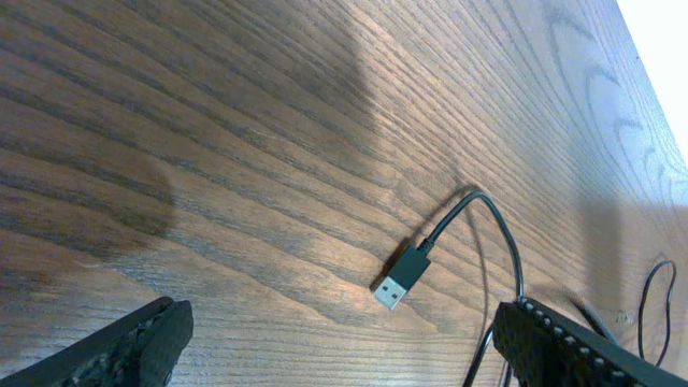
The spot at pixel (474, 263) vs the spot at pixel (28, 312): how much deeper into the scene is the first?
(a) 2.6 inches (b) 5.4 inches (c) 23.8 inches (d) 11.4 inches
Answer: b
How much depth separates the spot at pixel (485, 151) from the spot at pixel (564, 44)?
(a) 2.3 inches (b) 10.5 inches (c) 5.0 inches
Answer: a
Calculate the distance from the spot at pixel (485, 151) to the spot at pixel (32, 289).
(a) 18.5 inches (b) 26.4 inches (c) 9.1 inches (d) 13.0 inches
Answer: c
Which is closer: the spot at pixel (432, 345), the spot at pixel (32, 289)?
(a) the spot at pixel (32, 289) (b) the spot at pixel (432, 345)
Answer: a
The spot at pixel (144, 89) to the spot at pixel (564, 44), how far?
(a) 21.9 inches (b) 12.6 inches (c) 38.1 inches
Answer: b
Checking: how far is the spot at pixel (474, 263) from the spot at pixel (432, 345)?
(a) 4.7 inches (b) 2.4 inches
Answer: b
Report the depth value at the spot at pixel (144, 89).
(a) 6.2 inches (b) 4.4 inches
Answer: b
